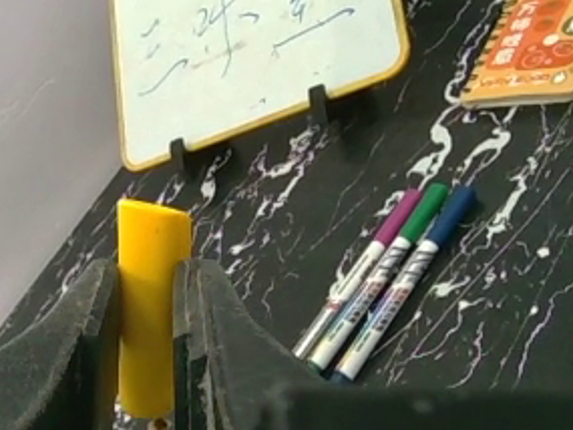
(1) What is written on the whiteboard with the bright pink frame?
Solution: The whiteboard's frame is yellow, not pink, and the handwriting on it is hard to read.
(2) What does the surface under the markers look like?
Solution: Black marble with white veins
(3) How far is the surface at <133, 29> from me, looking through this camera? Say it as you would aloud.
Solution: seventy-five centimetres
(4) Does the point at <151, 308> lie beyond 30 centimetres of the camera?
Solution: no
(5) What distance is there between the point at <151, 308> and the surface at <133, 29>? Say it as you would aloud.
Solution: sixty-five centimetres
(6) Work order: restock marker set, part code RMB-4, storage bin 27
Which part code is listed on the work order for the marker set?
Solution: RMB-4
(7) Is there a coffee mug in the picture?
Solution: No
